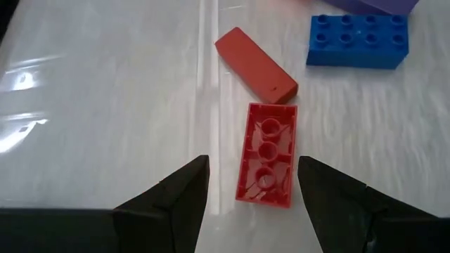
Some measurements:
Q: If you packed items into a bag while scanning the picture left to right, would the long red block at (267, 154) go in after the blue block at (357, 40)?
a: yes
b: no
A: b
Q: Camera's view: is rightward or leftward the way to push the long red block at (267, 154) so it ends up touching the blue block at (357, 40)?
a: rightward
b: leftward
A: a
Q: Sweeping your gaze down the frame from its upper edge, which would you notice first, the blue block at (357, 40) or the long red block at (267, 154)?
a: the blue block
b: the long red block
A: a
Q: If the photo were a map with north at the top, would the long red block at (267, 154) be north of the blue block at (357, 40)?
a: yes
b: no
A: b
